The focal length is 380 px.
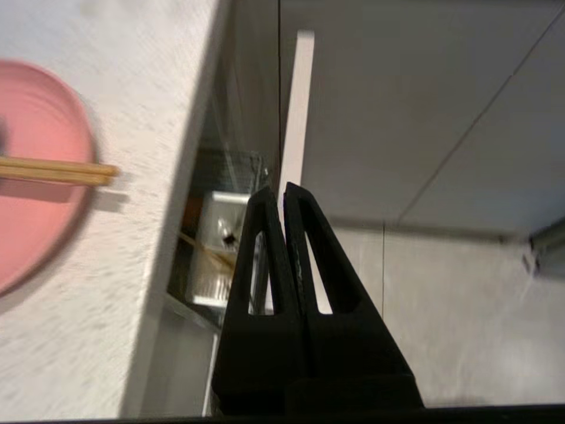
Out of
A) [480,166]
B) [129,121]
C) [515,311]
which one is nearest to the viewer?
[129,121]

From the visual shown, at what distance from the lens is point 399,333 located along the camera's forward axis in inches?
41.58

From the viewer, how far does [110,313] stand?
0.229 metres

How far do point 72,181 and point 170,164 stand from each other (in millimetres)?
71

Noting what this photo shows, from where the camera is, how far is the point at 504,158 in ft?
2.453

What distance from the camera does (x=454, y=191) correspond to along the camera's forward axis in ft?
2.860

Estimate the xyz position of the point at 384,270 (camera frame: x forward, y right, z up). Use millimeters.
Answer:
(1118, 284, -170)

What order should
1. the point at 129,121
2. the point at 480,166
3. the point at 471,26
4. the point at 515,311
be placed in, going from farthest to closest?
the point at 515,311 > the point at 480,166 > the point at 471,26 > the point at 129,121

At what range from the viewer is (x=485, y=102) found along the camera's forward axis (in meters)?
0.622

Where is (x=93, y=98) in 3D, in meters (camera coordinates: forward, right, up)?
(0.309, -0.161, 0.096)

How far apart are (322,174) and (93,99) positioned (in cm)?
60.1

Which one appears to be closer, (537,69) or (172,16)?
(172,16)

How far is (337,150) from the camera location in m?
0.770

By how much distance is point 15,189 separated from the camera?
0.847 feet

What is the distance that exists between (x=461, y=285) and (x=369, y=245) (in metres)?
0.270

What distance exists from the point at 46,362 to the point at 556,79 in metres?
0.694

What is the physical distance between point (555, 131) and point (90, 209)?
0.729 m

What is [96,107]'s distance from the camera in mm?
305

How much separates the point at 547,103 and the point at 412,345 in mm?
677

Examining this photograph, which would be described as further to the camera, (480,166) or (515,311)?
(515,311)

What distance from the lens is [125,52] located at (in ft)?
1.093

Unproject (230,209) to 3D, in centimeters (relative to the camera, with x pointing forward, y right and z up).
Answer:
(56.9, -8.1, 0.2)

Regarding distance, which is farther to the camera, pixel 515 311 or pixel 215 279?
pixel 515 311
